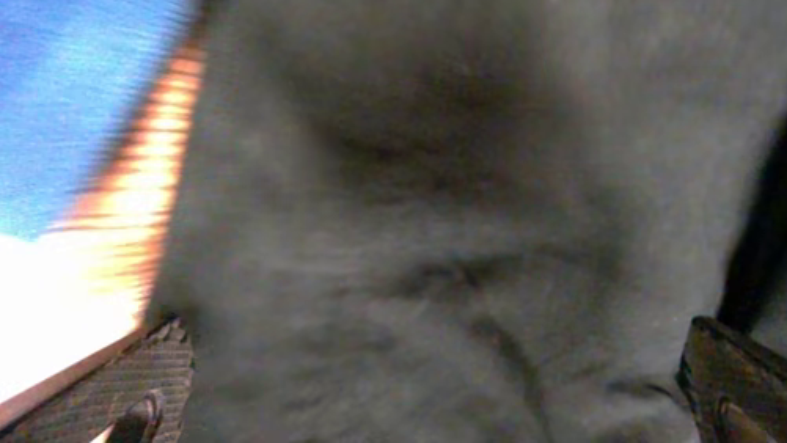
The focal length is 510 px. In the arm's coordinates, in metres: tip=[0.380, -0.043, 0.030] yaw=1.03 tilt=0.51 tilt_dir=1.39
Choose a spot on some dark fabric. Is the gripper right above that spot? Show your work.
Dark fabric: at (396, 200)
Spot straight below the gripper: (352, 241)
Gap right in the picture ≈ 0.014 m
Gap up in the picture ≈ 0.008 m
Picture right, in the arm's axes = (cos(yaw), sin(yaw)) = (cos(1.03), sin(1.03)) = (0.515, 0.857)
Picture up, in the arm's axes = (-sin(yaw), cos(yaw)) = (-0.857, 0.515)
Move = gap right × picture right + gap up × picture up = 0.014 × (0.515, 0.857) + 0.008 × (-0.857, 0.515) = (0.000, 0.016) m
Goal = tip + move = (0.380, -0.043) + (0.000, 0.016) = (0.380, -0.027) m
Distance to move = √(0.000² + 0.016²) = 0.016 m
Lined up (within 0.02 m)? 0.016 < 0.02, so yes
